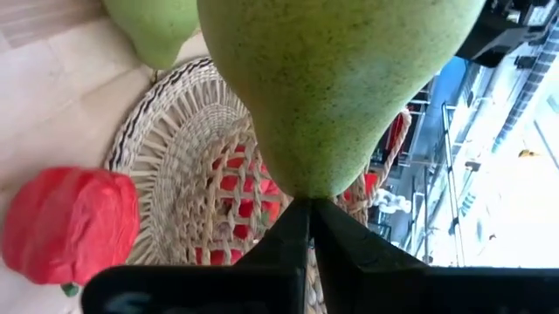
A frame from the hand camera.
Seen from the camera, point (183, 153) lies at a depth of 347 mm.
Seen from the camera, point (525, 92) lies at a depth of 3318 mm.
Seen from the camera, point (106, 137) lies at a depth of 248 mm.
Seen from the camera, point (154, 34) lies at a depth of 219 mm.
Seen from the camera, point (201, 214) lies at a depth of 276 mm.
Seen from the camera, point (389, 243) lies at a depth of 67 mm.
